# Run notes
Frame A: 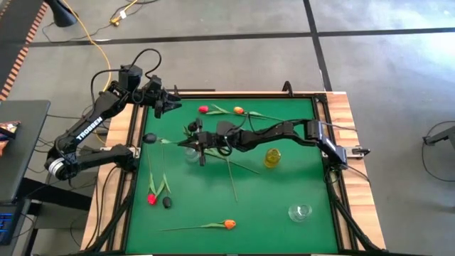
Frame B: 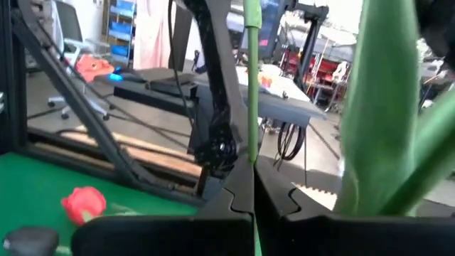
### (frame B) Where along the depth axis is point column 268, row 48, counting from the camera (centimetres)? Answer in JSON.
{"answer_cm": 72.1}

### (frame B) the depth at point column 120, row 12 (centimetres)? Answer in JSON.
{"answer_cm": 368.9}

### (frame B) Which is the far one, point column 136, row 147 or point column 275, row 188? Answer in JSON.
{"answer": "point column 136, row 147"}

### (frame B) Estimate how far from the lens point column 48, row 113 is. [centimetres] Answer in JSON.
{"answer_cm": 247.2}

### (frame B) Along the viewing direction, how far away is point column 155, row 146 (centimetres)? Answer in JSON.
{"answer_cm": 53.8}

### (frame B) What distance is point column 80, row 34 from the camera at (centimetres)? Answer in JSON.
{"answer_cm": 243.6}

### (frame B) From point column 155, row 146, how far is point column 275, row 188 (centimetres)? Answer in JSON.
{"answer_cm": 50.2}

